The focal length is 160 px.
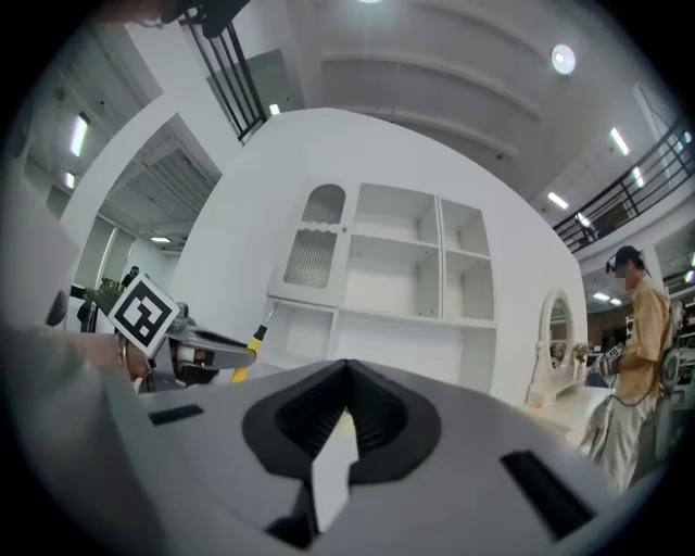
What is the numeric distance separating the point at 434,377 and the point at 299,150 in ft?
6.482

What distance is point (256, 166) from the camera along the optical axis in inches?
47.16

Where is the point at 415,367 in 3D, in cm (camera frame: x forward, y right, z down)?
(74.0, 34.1, 45.2)

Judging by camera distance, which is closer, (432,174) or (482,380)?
(482,380)

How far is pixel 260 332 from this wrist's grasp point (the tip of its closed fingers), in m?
0.190

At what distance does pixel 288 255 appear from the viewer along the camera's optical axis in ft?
2.126

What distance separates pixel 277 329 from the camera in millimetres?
685

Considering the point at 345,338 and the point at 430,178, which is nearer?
the point at 345,338

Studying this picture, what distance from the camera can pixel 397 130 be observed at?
1.324 m

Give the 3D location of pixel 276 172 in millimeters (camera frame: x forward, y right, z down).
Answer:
(1147, -597, -888)

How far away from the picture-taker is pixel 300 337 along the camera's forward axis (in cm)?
79.7

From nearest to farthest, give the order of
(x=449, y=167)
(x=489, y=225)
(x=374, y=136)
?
(x=489, y=225)
(x=449, y=167)
(x=374, y=136)

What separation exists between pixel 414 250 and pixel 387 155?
3.326ft

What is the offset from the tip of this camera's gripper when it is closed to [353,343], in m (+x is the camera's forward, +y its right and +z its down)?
(0.673, 0.032, 0.269)

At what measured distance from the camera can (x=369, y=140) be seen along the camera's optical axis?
1245 mm

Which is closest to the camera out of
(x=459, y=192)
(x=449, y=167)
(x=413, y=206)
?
(x=413, y=206)

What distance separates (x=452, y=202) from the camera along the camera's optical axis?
2.403 feet

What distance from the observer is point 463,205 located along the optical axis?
0.731m

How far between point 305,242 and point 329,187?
32.7 centimetres

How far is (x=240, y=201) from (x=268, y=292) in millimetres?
980

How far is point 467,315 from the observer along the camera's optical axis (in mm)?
754

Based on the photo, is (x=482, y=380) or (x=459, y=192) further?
(x=459, y=192)

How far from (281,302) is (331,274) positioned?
0.742 feet

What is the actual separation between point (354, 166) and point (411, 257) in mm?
878

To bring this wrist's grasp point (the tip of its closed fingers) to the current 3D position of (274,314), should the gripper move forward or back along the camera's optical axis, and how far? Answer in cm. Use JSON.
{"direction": "forward", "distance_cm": 53.1}

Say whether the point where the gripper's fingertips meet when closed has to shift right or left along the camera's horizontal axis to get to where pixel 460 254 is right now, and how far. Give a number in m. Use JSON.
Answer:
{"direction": "right", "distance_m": 0.520}

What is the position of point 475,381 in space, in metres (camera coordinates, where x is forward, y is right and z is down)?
(0.587, 0.605, 0.491)
